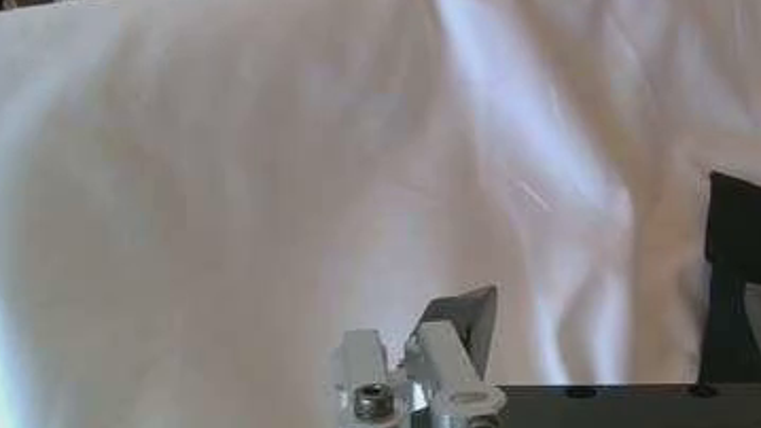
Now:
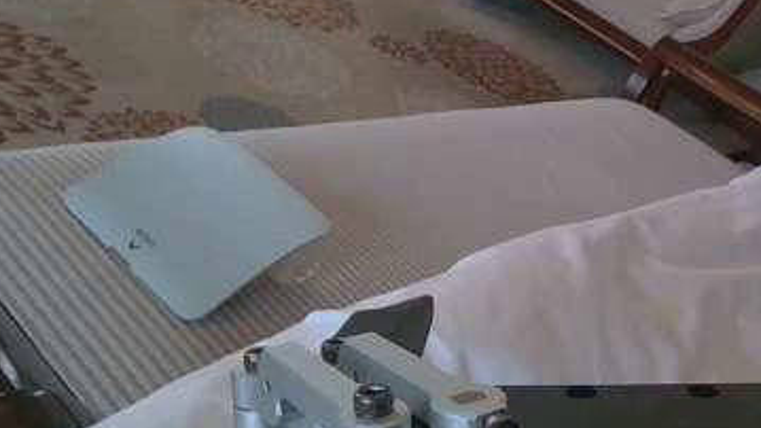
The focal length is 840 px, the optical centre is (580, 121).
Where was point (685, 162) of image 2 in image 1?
out of view
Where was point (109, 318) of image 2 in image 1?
out of view
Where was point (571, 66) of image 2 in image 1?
out of view
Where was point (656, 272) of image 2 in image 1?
out of view
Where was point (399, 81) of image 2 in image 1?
out of view
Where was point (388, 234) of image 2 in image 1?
out of view
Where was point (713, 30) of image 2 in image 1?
out of view
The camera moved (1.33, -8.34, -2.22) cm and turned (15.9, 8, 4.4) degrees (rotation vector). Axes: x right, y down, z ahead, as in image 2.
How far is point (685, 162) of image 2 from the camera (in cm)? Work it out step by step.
Same point in image 1: out of view, so can't triangulate
Depth by eye ~ 162.5 cm
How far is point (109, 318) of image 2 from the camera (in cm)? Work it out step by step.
Same point in image 1: out of view, so can't triangulate
Depth by eye ~ 63.8 cm
